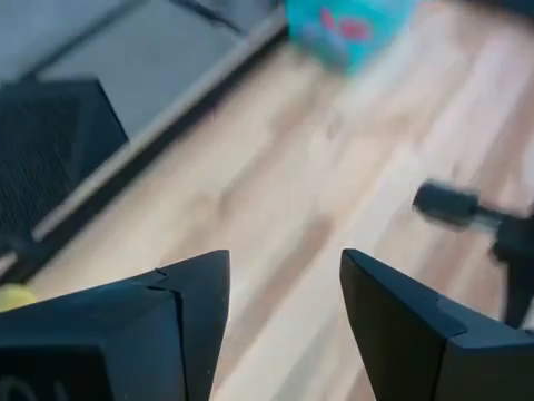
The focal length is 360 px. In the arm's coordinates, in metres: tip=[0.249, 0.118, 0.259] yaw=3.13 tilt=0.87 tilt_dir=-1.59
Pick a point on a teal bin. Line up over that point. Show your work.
Teal bin: at (342, 40)
Where the gripper would land: (260, 366)
Offset right in the picture ≈ 0.109 m
Offset up in the picture ≈ 0.385 m
Picture right, in the arm's axes = (cos(yaw), sin(yaw)) = (cos(3.13), sin(3.13)) = (-1.000, 0.012)
Picture up, in the arm's axes = (-sin(yaw), cos(yaw)) = (-0.012, -1.000)
Move = offset right × picture right + offset up × picture up = 0.109 × (-1.000, 0.012) + 0.385 × (-0.012, -1.000) = (-0.114, -0.384) m
Target = tip + move = (0.249, 0.118) + (-0.114, -0.384) = (0.135, -0.266) m
Distance to move = √((-0.114)² + (-0.384)²) = 0.401 m
Already lined up (within 0.02 m)? 0.401 ≥ 0.02, so no
